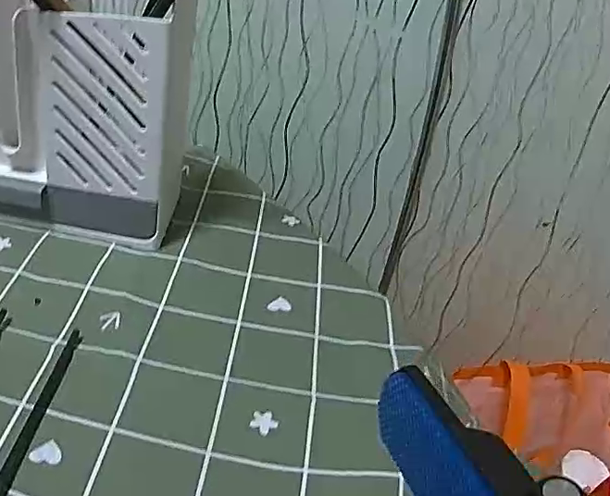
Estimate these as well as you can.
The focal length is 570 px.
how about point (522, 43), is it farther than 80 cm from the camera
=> No
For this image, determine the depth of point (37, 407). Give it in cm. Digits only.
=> 25.2
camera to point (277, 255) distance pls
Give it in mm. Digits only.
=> 411
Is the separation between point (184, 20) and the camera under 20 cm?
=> No
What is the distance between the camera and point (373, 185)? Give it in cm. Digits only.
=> 69.1
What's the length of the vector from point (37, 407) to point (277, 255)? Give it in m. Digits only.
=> 0.207
